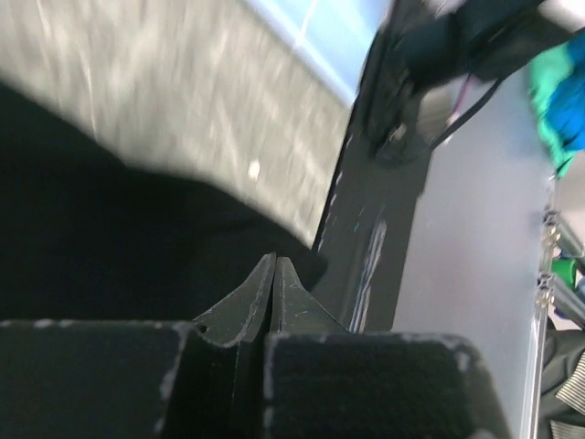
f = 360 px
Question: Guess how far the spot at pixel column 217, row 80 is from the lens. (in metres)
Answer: I'd say 0.243 metres.

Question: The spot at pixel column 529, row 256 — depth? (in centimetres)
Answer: Roughly 59.1 centimetres from the viewpoint.

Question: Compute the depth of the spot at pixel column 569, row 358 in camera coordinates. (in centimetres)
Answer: 69.1 centimetres.

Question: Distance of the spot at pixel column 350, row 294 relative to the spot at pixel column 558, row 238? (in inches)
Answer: 22.1 inches

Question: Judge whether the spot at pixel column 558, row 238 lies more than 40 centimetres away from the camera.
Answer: yes

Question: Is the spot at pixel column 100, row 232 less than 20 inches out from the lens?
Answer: yes

